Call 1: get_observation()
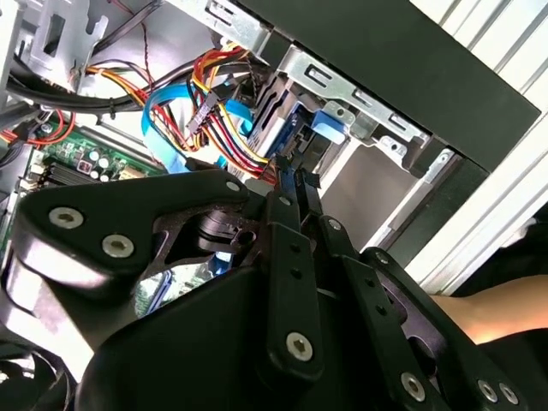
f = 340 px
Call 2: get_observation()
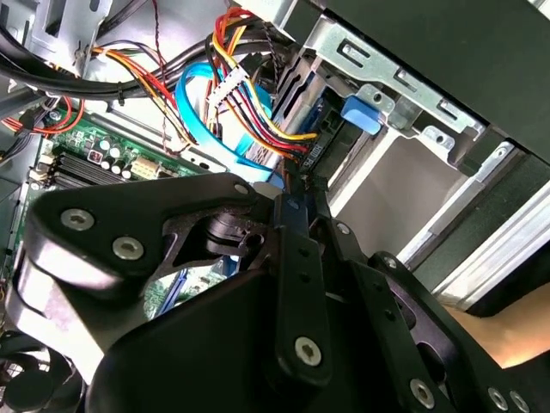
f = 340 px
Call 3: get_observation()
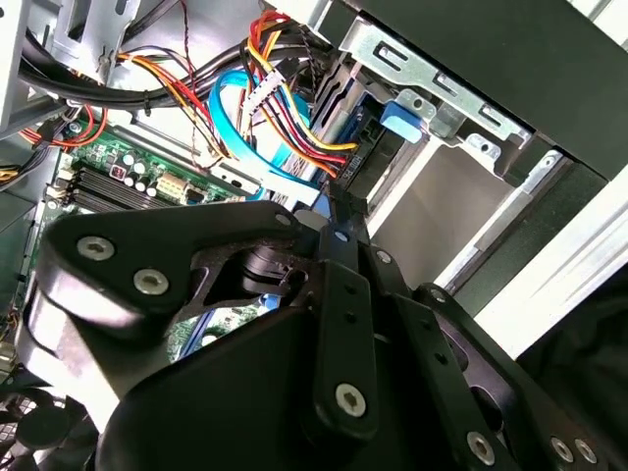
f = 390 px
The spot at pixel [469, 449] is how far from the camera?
6.3 cm.
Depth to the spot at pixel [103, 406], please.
The spot at pixel [103, 406] sits about 6.4 cm away.
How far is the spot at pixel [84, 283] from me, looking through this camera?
It's 6.4 cm away.
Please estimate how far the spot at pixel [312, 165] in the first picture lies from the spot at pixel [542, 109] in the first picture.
They're about 31.7 cm apart.
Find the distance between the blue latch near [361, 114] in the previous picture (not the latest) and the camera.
It's roughly 14.2 cm from the lens.
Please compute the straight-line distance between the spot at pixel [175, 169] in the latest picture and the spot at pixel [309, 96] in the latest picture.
The distance is about 12.6 cm.
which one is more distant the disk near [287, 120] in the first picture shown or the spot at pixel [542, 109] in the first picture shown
The spot at pixel [542, 109] in the first picture shown, I'd say.
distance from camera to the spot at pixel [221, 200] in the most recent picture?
It's about 32.5 cm away.
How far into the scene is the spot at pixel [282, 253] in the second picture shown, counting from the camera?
Somewhere near 8.9 cm.
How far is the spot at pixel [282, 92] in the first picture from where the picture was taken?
I'd say 21.0 cm.
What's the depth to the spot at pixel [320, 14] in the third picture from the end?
It's 13.1 cm away.
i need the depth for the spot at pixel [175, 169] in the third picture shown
Around 30.9 cm.
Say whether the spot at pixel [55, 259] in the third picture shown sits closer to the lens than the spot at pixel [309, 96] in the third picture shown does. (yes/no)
Yes.
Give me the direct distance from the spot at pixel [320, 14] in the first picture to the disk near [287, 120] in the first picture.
It comes to 5.5 cm.
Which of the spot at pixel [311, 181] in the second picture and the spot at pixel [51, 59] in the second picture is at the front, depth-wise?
The nearer one is the spot at pixel [311, 181] in the second picture.
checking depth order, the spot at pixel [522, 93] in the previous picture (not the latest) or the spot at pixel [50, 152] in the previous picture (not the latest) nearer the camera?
Closer: the spot at pixel [522, 93] in the previous picture (not the latest)
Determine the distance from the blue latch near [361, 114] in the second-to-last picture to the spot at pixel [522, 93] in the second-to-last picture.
Best guess: 5.9 cm.
